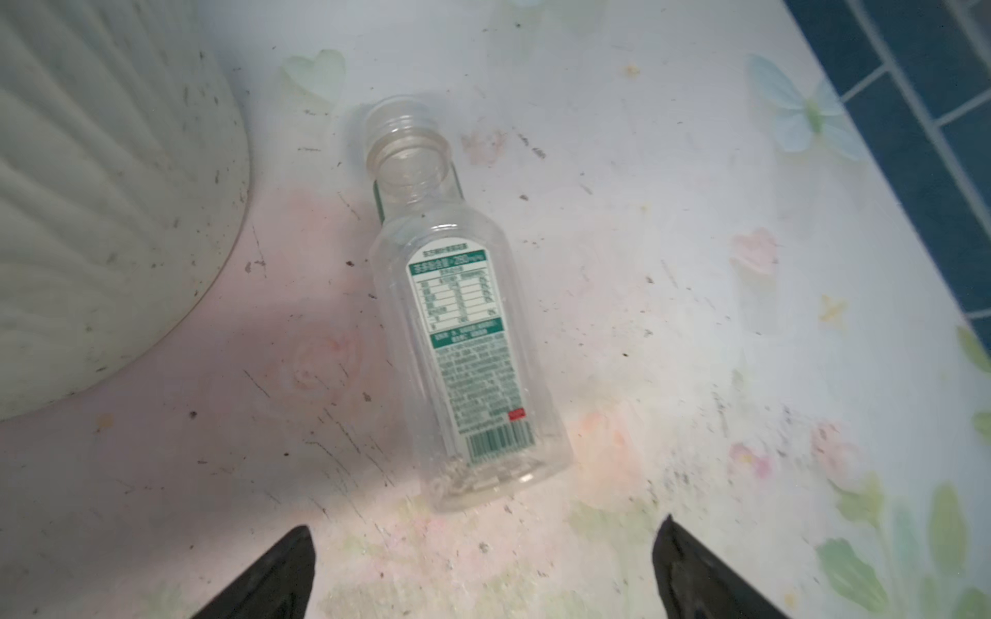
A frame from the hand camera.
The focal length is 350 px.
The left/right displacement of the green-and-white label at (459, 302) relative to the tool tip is 0.007 meters left.
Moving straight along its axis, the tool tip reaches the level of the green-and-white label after 0.057 meters.
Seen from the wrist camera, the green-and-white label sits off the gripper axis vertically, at 0.042 meters up.
